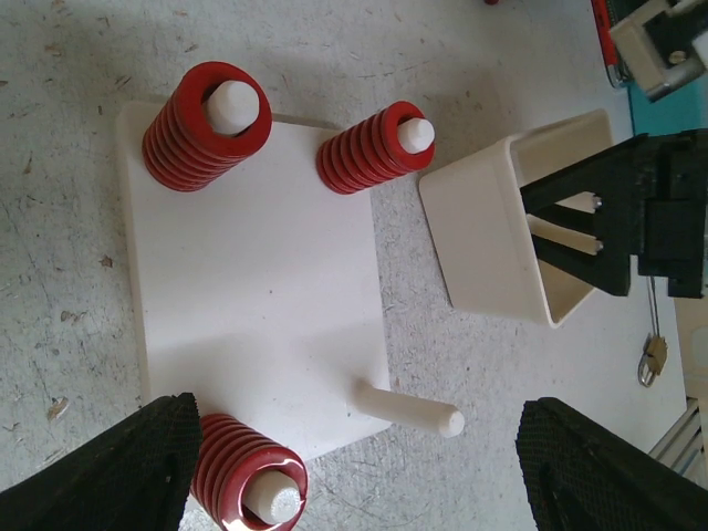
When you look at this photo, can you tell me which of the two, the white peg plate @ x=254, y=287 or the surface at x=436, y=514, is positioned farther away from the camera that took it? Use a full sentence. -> Of the white peg plate @ x=254, y=287 and the surface at x=436, y=514, the one with the larger depth is the surface at x=436, y=514.
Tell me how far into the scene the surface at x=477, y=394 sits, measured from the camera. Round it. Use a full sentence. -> Along the camera's viewing axis, the surface at x=477, y=394 is 31 centimetres out.
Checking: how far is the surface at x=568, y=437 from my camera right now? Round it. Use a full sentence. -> As far as I can tell, the surface at x=568, y=437 is 8 centimetres from the camera.
